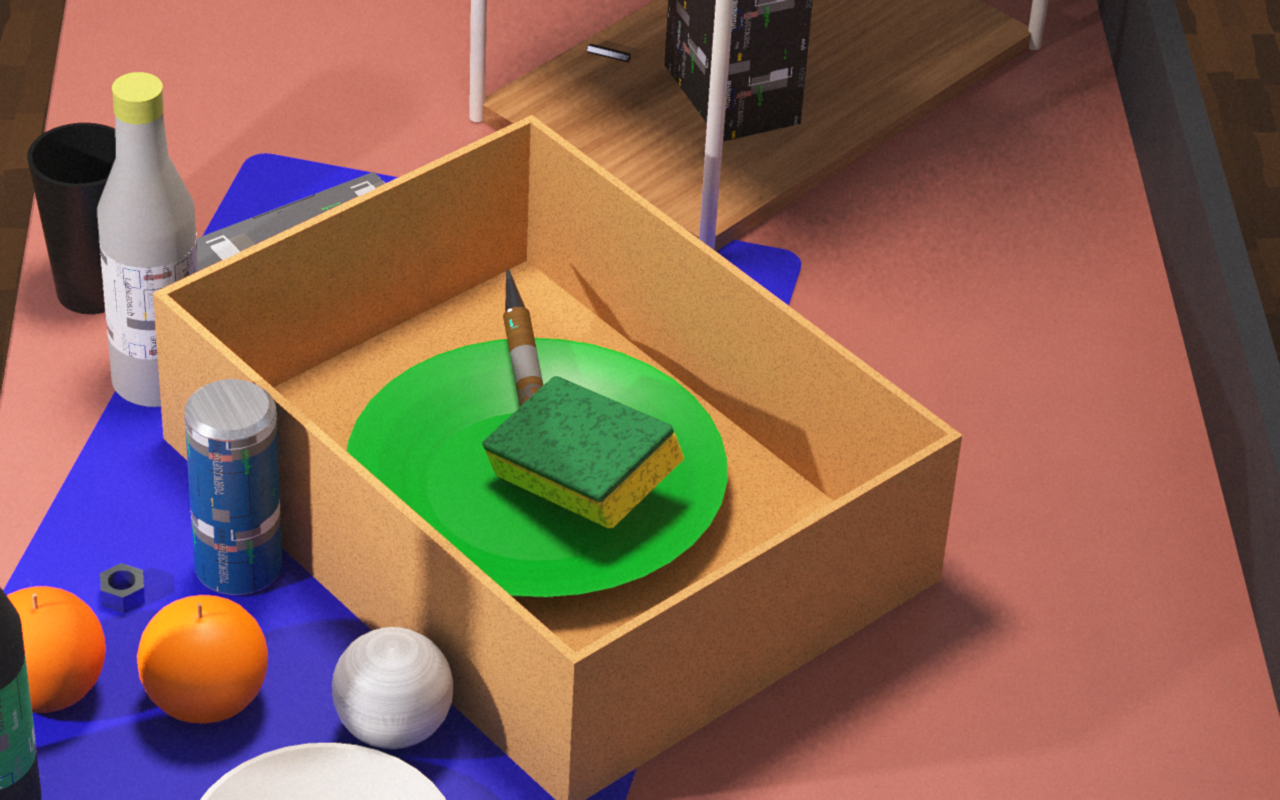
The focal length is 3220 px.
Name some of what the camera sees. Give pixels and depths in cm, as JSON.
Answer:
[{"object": "bottle", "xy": [141, 235], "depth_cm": 197.8}, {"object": "marker", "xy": [521, 343], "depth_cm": 206.9}]

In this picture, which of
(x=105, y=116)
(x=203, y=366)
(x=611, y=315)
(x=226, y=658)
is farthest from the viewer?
(x=105, y=116)

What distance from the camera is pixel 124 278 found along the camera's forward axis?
2.00 meters

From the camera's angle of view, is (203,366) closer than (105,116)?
Yes

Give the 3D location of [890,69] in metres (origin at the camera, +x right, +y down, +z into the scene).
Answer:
(0.184, -0.242, 2.361)

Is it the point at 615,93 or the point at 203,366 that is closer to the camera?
the point at 203,366

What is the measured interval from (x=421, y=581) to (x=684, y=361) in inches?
12.42

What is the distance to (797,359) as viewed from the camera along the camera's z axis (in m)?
1.99

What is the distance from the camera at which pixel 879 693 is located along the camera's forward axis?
1911 mm

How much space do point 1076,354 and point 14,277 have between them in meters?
1.54

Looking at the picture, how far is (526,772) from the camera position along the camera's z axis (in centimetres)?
184.9

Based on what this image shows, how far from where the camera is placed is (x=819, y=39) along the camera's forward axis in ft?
7.83

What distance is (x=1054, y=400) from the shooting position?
2.12 metres

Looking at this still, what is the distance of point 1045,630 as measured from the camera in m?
1.96

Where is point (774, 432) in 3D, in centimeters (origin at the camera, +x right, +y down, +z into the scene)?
(8.5, 2.1, 204.6)

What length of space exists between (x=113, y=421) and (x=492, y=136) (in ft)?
1.01

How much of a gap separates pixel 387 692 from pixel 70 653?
0.601 ft

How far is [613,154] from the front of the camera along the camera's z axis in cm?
226.9
